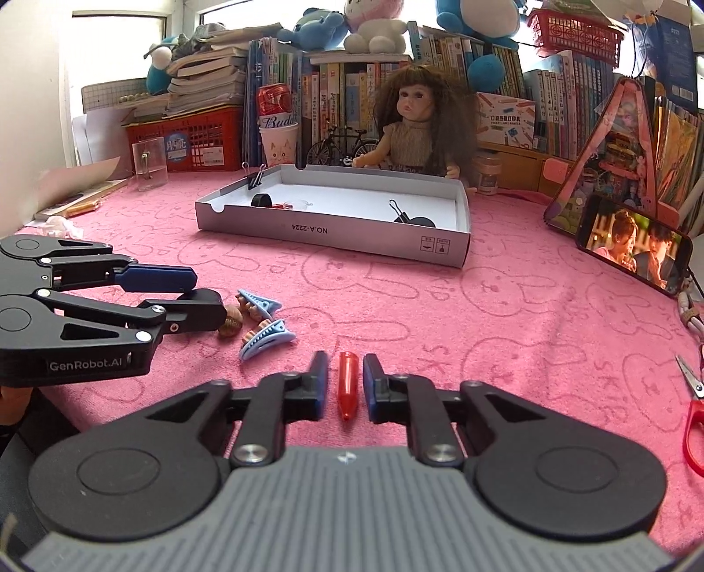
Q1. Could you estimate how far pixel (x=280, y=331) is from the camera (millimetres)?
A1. 202

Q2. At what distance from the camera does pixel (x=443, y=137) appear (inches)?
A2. 19

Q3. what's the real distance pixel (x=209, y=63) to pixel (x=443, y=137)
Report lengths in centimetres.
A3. 53

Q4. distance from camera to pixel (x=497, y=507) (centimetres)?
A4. 4

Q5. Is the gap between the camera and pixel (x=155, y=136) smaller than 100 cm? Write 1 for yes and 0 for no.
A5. 1

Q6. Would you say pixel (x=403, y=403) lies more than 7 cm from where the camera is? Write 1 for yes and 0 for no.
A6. 1

